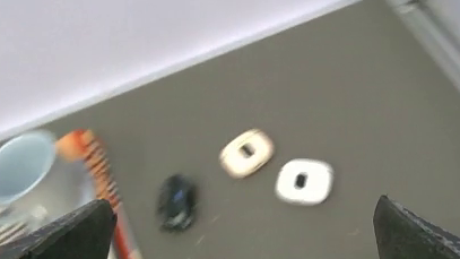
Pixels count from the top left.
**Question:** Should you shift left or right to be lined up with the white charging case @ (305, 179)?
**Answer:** right

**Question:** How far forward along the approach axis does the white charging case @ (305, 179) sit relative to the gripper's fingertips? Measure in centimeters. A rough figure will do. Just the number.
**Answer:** 18

